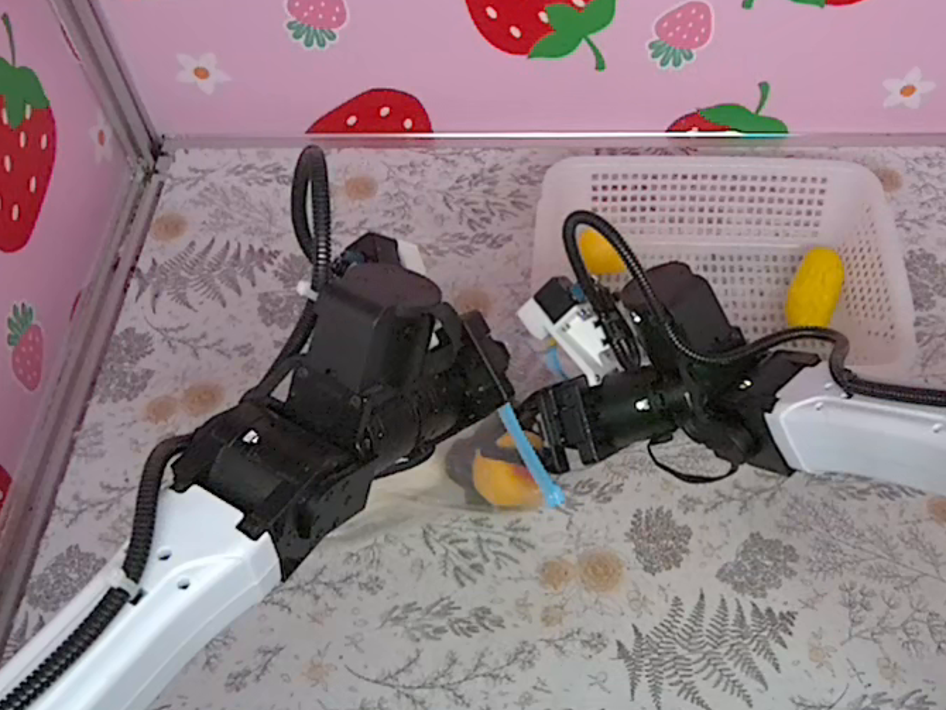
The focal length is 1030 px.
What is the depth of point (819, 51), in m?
1.18
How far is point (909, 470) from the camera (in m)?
0.61
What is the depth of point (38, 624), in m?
0.88
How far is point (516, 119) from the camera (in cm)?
126.4
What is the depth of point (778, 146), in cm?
125.0
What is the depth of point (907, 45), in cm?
117.9
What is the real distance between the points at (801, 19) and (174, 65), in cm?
71.7
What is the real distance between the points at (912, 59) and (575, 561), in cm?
68.9
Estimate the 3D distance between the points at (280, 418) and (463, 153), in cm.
71.2
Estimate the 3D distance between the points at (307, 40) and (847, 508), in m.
0.76
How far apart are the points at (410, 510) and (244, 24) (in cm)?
57.4
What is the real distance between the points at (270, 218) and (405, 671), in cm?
53.8
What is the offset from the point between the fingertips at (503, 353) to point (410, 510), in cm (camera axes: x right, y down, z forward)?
-9.5, 15.8, 14.8
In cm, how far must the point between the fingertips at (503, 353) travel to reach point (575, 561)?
24.7
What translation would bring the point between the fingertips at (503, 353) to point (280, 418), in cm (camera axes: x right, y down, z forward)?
-10.4, 1.0, -22.5
